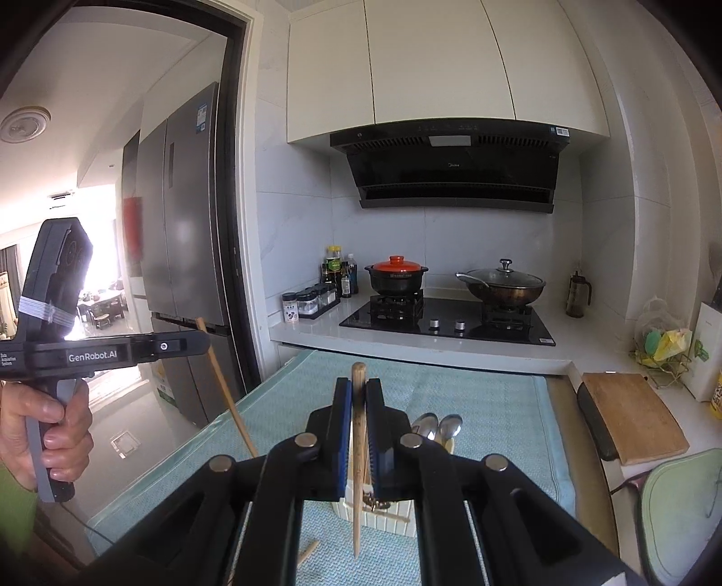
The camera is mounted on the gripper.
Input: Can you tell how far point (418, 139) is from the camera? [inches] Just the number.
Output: 33.8
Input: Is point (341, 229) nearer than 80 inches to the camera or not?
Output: yes
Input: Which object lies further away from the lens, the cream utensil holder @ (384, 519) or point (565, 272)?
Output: point (565, 272)
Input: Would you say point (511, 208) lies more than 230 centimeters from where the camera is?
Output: no
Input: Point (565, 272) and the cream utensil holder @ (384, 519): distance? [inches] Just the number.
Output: 49.3
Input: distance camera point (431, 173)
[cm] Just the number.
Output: 100.4
